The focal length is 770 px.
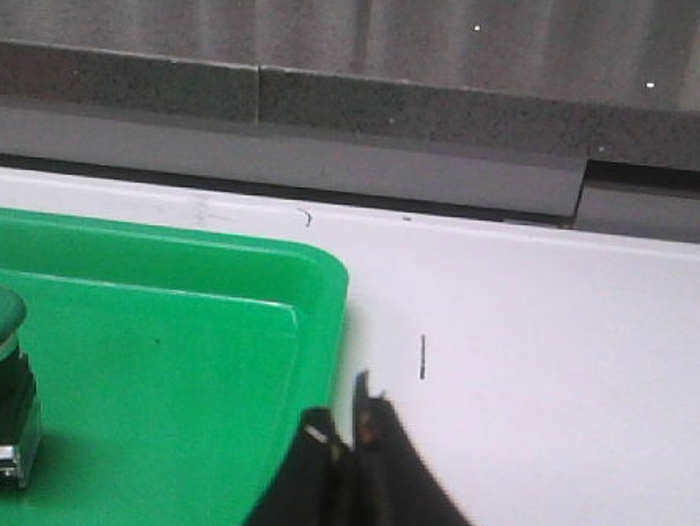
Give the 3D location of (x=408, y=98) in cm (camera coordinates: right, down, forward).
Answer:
(3.8, -10.6, 50.1)

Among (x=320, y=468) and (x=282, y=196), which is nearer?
(x=320, y=468)

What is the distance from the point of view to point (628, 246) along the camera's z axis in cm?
53.3

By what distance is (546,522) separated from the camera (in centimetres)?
32.1

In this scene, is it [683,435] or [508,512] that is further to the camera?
[683,435]

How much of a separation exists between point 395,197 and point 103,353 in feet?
0.820

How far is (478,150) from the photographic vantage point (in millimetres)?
531

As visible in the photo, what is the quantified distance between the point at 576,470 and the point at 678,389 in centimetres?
9.2

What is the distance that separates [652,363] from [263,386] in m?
0.209

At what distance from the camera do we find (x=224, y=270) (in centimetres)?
43.1

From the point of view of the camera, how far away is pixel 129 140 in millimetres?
547

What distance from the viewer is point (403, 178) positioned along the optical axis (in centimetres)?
54.6

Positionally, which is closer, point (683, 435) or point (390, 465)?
point (390, 465)

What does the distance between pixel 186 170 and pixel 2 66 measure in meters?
0.138

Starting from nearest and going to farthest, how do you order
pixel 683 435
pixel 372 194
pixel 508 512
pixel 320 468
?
pixel 320 468 < pixel 508 512 < pixel 683 435 < pixel 372 194

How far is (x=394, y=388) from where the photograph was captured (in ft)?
1.264

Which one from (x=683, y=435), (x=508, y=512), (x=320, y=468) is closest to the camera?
(x=320, y=468)

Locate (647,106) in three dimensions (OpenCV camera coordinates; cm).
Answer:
(18.6, -9.8, 49.1)

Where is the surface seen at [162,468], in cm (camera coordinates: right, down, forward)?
(-7.8, 8.6, 32.5)

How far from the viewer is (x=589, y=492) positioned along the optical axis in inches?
13.27

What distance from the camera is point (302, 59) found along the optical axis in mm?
522

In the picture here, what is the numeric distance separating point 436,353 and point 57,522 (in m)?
0.202

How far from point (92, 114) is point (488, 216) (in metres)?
0.289
